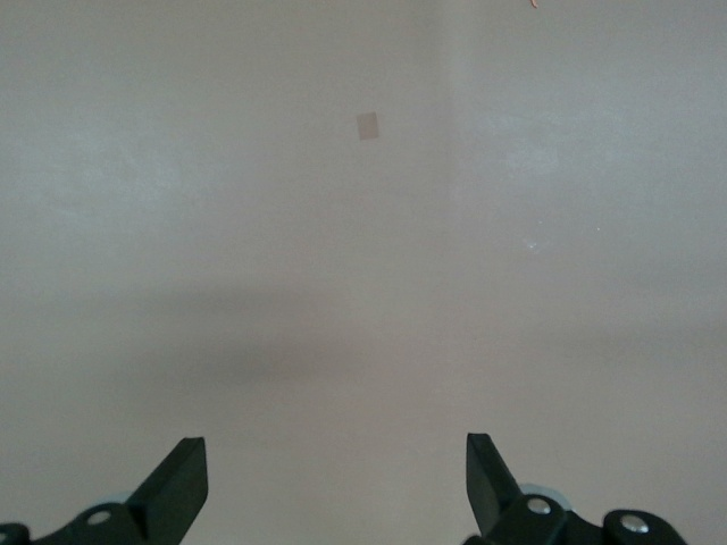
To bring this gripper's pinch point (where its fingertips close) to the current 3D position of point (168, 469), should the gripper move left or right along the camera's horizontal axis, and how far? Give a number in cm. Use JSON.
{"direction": "left", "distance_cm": 4.7}

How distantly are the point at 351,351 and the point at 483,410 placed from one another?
0.190m

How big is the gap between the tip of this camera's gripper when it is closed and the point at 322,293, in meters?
0.401

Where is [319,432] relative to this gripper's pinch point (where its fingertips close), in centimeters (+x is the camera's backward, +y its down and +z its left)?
(-42.7, 14.6, 5.3)

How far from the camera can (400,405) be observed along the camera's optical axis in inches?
22.86

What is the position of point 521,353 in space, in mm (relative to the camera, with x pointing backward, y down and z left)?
(-563, 98, -199)

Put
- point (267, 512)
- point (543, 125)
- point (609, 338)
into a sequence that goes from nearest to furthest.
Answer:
point (543, 125) → point (609, 338) → point (267, 512)

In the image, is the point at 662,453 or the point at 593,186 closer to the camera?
the point at 593,186

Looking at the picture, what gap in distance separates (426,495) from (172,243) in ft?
1.565

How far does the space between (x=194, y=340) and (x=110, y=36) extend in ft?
1.251

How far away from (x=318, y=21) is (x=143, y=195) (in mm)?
300

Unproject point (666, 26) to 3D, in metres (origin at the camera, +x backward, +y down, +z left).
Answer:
(-0.496, -0.285, -0.340)

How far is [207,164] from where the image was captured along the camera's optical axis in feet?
1.768

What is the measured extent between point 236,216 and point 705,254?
580mm

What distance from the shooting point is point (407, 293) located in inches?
21.89

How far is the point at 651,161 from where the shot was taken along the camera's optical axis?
52.0 cm

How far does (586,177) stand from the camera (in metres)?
0.525

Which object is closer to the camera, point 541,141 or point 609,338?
point 541,141

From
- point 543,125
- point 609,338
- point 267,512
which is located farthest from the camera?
point 267,512

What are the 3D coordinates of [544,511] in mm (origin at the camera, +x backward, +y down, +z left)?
(-101, 54, -41)

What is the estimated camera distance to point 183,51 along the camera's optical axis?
51.9 cm

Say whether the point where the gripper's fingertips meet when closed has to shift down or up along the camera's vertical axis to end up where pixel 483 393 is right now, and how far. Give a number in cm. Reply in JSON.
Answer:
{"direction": "down", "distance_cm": 8.9}

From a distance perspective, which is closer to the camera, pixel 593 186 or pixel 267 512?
pixel 593 186

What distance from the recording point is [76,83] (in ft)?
1.735

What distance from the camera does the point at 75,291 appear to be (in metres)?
0.571

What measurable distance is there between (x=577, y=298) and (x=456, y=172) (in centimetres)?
22.0

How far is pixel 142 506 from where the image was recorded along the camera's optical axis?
0.114 metres
